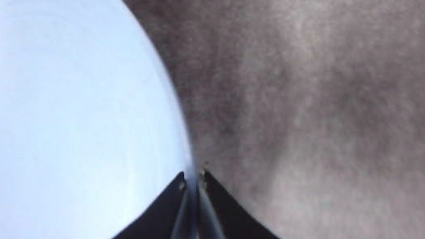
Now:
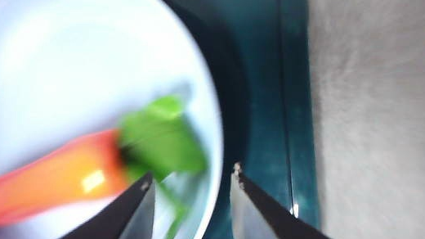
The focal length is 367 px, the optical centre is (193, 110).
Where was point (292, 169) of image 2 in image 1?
out of view
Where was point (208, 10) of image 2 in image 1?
out of view
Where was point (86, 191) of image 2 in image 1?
out of view
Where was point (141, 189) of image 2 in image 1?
on the gripper
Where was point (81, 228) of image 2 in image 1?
on the gripper
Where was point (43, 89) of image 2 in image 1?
out of view
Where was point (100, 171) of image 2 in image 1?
out of view
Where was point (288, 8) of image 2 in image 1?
out of view
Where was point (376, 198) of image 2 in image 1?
out of view
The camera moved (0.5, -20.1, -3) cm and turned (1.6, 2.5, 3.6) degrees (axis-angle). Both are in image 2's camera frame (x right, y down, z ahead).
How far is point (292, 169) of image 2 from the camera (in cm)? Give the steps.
Match in image 1: out of view, so can't triangulate
Estimated depth ≈ 18.5 cm
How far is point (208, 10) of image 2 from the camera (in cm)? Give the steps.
Match in image 1: out of view, so can't triangulate
Estimated depth ≈ 20.2 cm
